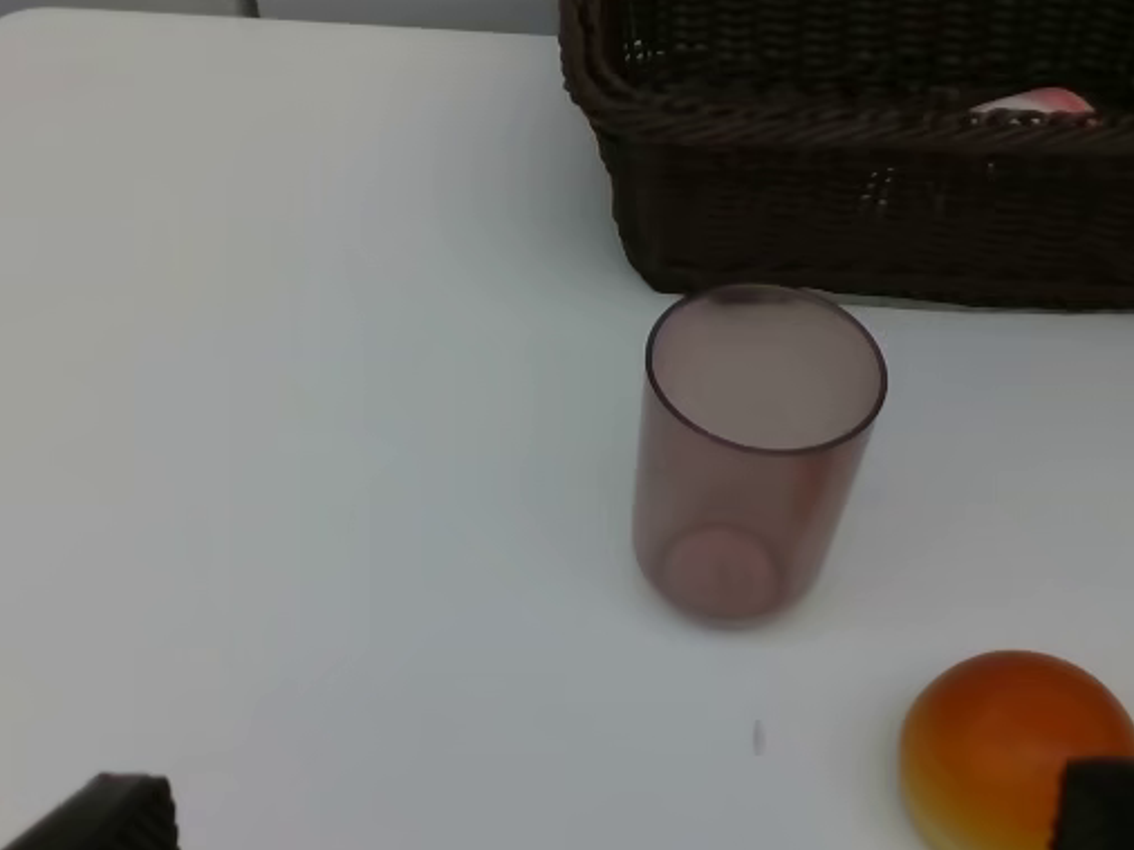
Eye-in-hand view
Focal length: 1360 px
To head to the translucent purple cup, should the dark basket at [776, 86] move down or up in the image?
Down

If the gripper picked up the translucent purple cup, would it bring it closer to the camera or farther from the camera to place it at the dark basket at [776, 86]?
Farther

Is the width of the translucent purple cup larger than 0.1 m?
Nope

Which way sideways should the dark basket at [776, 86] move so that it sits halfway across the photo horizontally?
Left

